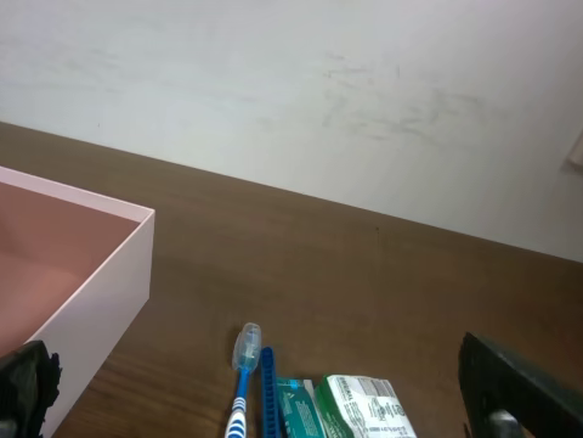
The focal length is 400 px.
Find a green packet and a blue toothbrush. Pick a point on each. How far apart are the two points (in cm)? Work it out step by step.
Green packet: at (294, 389), depth ≈ 29.3 cm
Blue toothbrush: at (248, 341), depth ≈ 31.2 cm
Offset in the image plane ≈ 4.6 cm
Depth offset = 31.2 − 29.3 = 1.9 cm
Distance = √(offset in the image plane² + depth offset²) = √(4.6² + 1.9²) = 5.0 cm
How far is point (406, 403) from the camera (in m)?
0.31
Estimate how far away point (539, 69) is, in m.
0.49
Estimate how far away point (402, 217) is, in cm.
61.7
